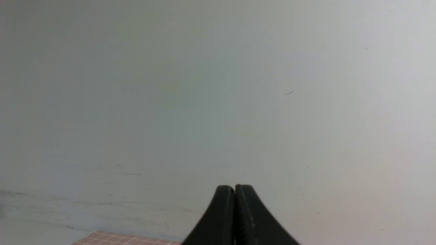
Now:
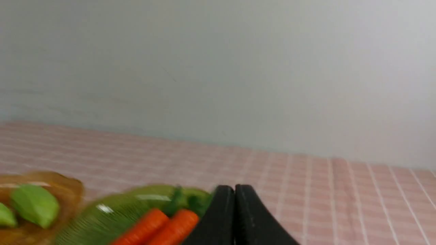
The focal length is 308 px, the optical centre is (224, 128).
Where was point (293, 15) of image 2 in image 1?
[349, 138]
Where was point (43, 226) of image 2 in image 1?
out of view
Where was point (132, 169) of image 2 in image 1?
out of view
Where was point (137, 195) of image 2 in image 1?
out of view
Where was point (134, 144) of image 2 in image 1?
out of view
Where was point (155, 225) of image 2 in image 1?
out of view
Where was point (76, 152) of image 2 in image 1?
out of view
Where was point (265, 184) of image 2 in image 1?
out of view
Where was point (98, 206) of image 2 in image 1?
out of view
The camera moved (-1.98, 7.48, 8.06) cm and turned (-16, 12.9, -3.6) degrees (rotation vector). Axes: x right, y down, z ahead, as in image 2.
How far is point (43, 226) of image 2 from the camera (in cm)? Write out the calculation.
Match in image 1: out of view, so can't triangulate
Estimated depth ≈ 47.7 cm
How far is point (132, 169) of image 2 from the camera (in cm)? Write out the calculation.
Match in image 1: out of view, so can't triangulate
Estimated depth ≈ 70.3 cm
